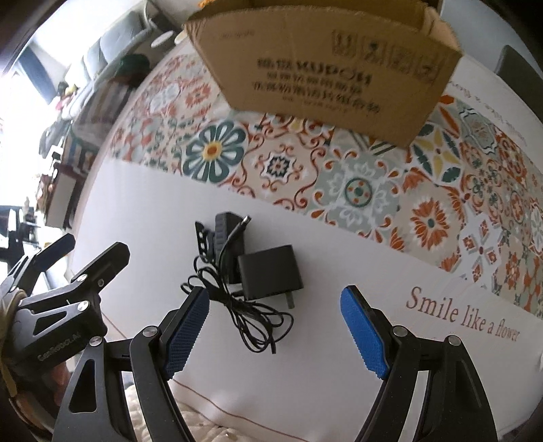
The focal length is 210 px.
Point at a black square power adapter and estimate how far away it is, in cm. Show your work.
Location: (270, 272)
Edges: (242, 286), (299, 274)
Size in pixels = sqrt((299 - 242)^2 + (286 - 274)^2) = 58 px
Real size ≈ 5.1 cm
Distance = focal length * real size / size in pixels = 210 * 5.1 / 58 = 18.5 cm
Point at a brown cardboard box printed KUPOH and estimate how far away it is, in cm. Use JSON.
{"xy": [364, 66], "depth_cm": 11.7}
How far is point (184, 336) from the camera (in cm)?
7.8
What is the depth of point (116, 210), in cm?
27.0
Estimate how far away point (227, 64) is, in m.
0.156
